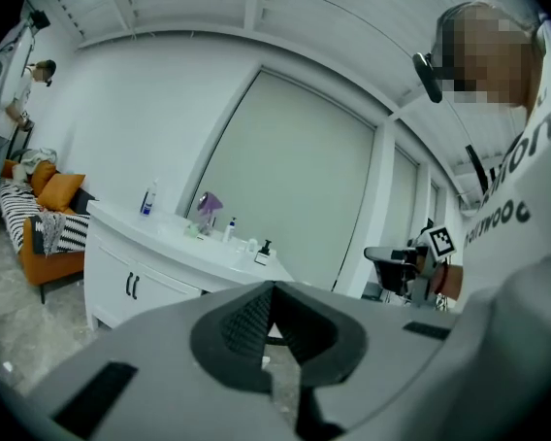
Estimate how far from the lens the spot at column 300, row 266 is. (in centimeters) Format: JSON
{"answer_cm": 128.6}
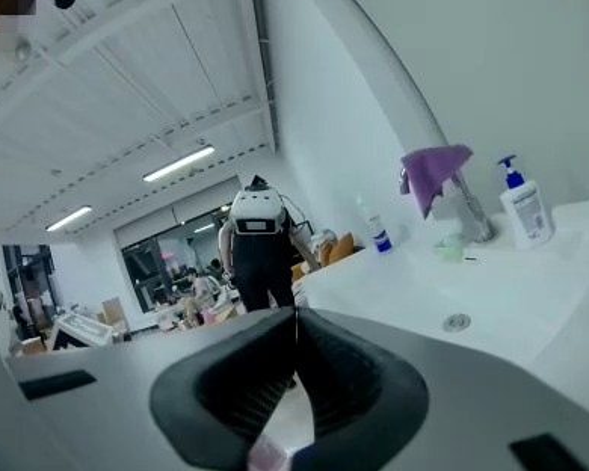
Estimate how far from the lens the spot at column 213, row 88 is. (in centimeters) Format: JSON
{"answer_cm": 219.9}
